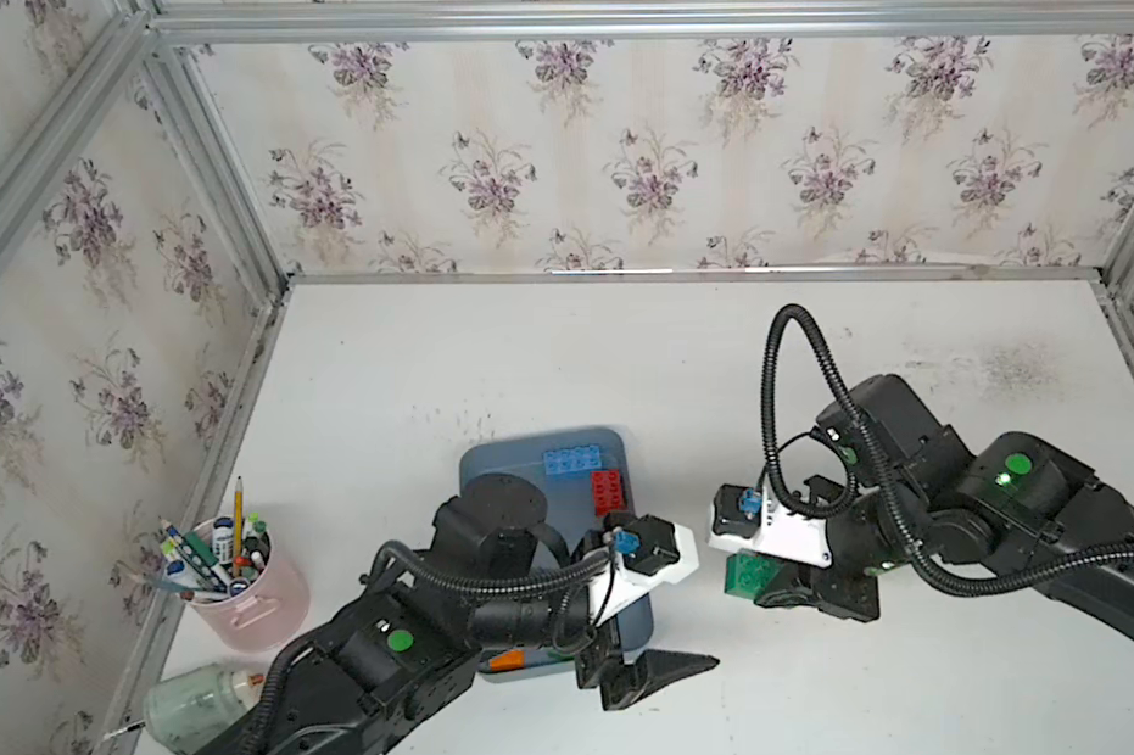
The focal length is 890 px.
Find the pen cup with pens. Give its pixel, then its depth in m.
(240, 583), 0.821 m
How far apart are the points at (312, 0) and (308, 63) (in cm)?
8.3
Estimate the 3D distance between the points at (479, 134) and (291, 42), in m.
0.233
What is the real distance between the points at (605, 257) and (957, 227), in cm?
49.7
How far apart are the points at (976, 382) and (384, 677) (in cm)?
83.4
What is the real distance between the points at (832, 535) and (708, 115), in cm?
63.7
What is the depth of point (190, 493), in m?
1.068
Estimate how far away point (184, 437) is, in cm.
107.2
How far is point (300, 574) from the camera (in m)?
0.943
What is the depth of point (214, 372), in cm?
114.1
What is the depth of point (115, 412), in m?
0.942
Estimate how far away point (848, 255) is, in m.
1.281
